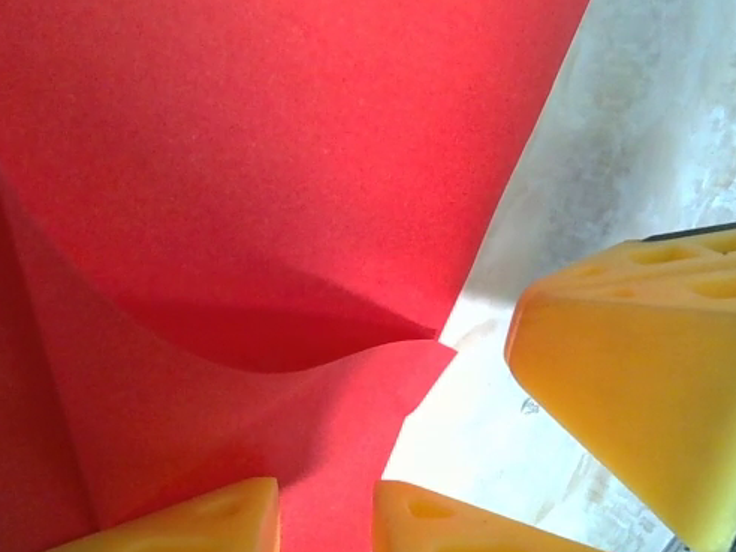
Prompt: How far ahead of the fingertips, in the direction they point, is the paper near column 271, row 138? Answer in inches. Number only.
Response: 0.2

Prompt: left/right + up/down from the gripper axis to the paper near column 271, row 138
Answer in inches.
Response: 0.3 to the left, 2.2 up

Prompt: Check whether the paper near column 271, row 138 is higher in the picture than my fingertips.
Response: yes

